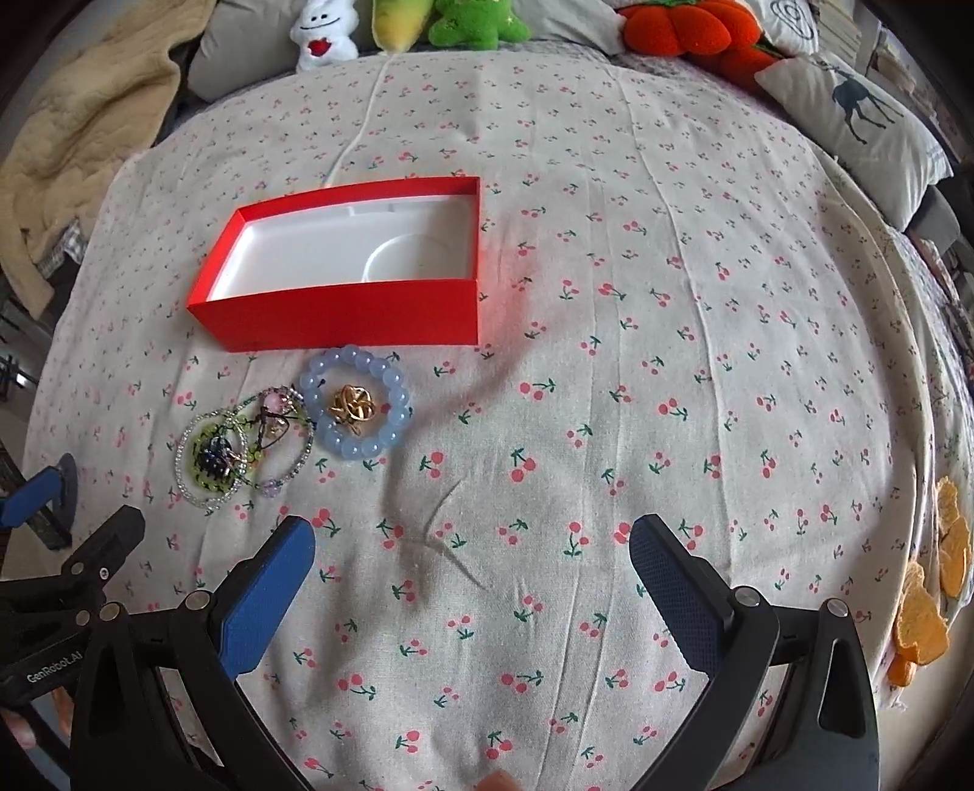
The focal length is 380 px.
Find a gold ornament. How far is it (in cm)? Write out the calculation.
Pixel: (353, 410)
Endpoints: (342, 424), (364, 387)
Size in the image = √((364 - 342)² + (424 - 387)²) = 43 px
True size ≈ 2.5 cm
Depth = focal length · true size / size in the image = 380 · 2.5 / 43 = 22.1 cm
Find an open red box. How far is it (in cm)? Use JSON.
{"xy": [342, 309], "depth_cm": 18.7}
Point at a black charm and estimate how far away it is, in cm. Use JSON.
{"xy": [213, 465], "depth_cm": 18.2}
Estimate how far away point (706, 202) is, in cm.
26.3
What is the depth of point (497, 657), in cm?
14.7
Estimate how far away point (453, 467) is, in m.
0.192
